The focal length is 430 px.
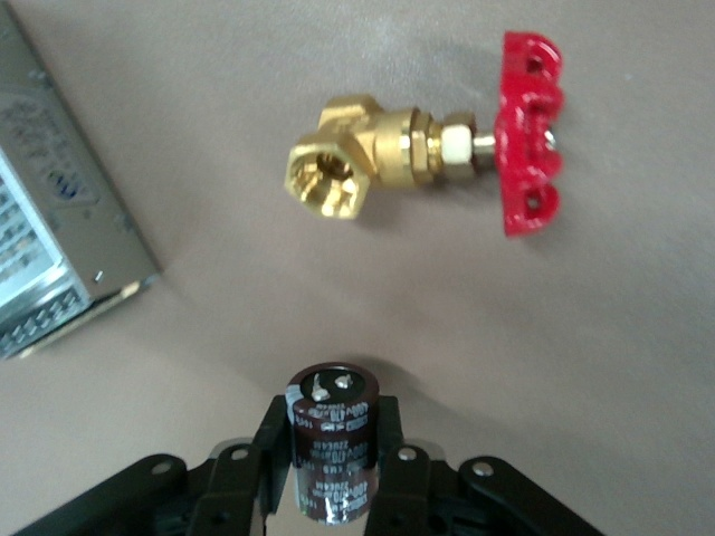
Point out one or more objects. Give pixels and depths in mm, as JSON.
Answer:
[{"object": "red handle", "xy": [523, 140], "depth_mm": 96}, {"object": "dark brown capacitor", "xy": [332, 448], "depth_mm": 138}]

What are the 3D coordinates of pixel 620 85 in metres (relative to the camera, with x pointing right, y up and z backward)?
(0.077, 0.056, -0.128)

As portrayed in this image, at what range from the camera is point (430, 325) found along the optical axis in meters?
0.161

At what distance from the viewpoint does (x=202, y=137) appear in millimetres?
166

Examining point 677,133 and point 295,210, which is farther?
point 295,210

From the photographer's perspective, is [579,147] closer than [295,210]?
Yes

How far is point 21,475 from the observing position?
0.800 feet

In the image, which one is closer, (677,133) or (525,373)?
(677,133)

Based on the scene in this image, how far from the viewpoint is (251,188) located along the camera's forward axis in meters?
0.166

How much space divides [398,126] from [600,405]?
0.120m

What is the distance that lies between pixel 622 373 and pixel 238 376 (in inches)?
5.91

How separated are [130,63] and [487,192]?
14.4cm

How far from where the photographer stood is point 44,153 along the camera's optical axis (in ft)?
0.525

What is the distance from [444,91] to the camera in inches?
5.53

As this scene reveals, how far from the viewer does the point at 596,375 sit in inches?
5.91

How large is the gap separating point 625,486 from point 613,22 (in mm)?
156

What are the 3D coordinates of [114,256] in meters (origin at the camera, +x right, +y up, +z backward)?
(-0.097, 0.007, -0.170)

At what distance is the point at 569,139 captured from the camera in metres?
0.135
